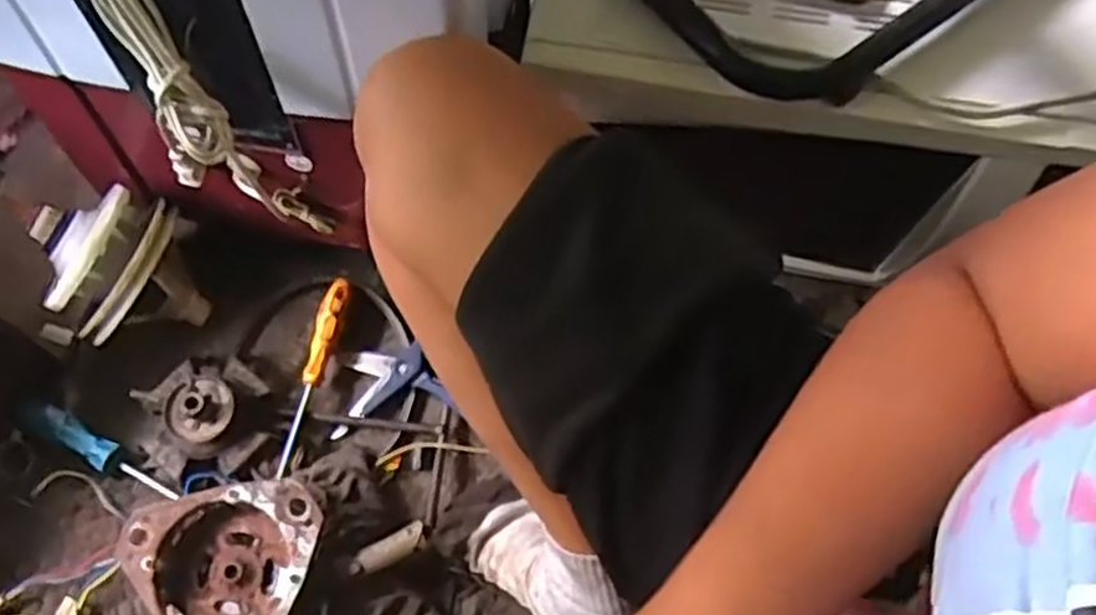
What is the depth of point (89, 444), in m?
0.774
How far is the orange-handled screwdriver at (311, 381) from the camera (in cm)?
79.4
